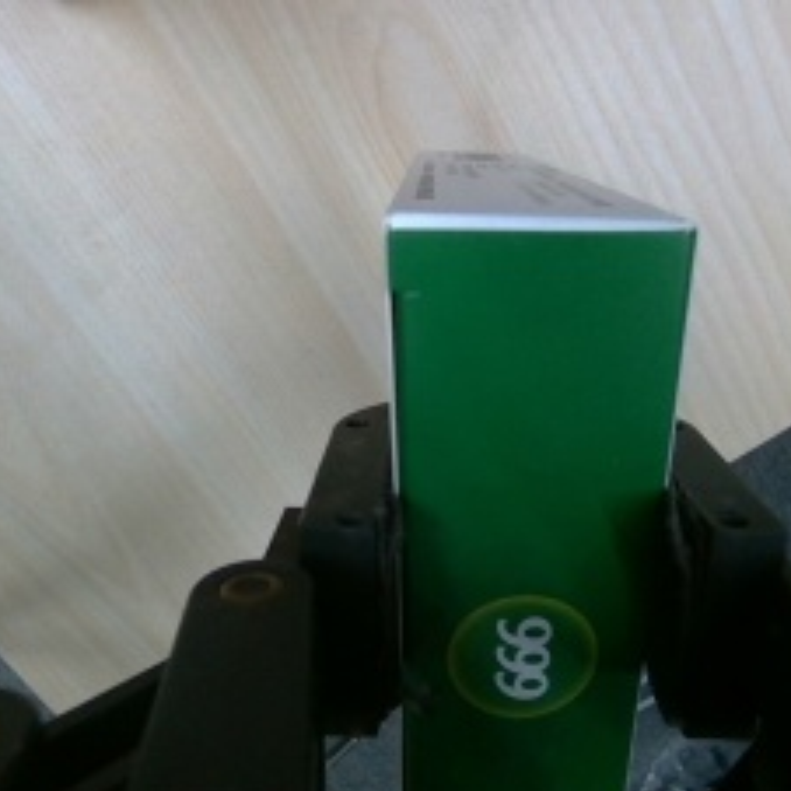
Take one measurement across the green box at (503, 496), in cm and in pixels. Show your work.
True span ≈ 2.8 cm
Edge pixels: (400, 496), (659, 496)
Apparent span = 659 - 400 = 259 px
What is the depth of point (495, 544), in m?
0.08
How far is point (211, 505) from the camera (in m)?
0.30
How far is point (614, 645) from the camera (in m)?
0.09
